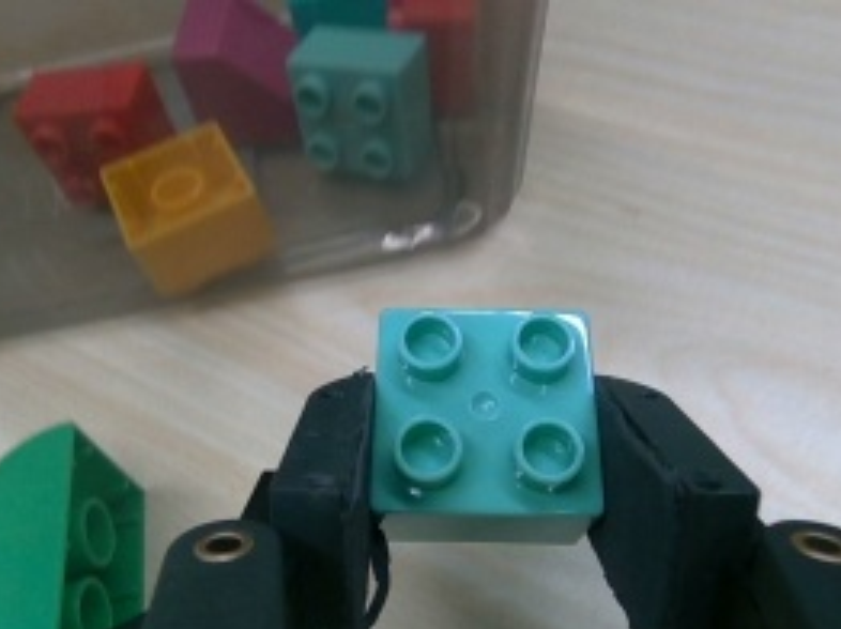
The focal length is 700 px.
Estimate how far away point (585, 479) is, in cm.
9.3
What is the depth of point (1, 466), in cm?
12.6
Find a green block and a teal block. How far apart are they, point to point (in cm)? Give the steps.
Green block: pixel (40, 543), depth ~ 11.6 cm
Teal block: pixel (483, 422), depth ~ 9.8 cm
Gap across the image ~ 7.6 cm
Depth gap = 11.6 - 9.8 = 1.8 cm
Straight-line distance = sqrt(gap across the image**2 + depth gap**2) = sqrt(7.6**2 + 1.8**2) = 7.8 cm
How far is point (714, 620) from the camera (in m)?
0.074
